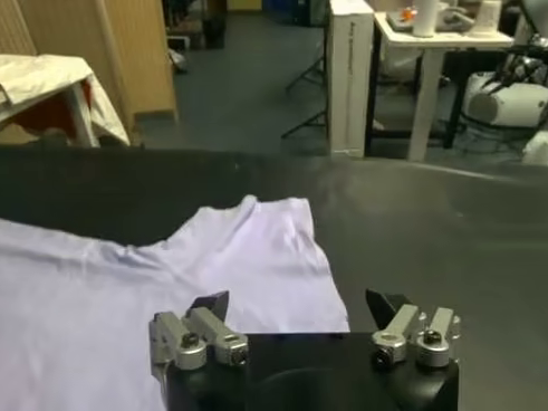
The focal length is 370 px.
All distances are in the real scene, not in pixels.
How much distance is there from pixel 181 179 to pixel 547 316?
1.383ft

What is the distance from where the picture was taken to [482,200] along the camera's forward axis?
424 millimetres

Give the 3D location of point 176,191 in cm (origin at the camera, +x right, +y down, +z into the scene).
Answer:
(-12.3, -1.8, 46.9)

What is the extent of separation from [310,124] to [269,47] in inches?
103.82

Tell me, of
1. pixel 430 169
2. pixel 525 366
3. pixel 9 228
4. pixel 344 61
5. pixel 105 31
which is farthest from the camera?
pixel 105 31

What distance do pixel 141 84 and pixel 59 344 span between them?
99.05 inches

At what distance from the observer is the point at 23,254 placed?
37.8 centimetres

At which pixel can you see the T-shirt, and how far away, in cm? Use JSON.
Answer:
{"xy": [90, 303], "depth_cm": 32.1}

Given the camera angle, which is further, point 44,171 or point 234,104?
point 234,104

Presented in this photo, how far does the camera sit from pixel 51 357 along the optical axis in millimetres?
278

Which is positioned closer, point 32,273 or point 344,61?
point 32,273

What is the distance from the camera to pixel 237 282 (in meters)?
0.333

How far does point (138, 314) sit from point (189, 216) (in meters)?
0.142

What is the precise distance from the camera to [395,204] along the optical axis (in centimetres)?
42.5

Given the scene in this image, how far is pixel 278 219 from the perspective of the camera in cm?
41.0

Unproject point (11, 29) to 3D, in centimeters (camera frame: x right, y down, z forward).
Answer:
(-145.0, -97.1, 206.1)

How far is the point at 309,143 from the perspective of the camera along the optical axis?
95.86 inches

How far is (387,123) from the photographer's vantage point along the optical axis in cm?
263.0
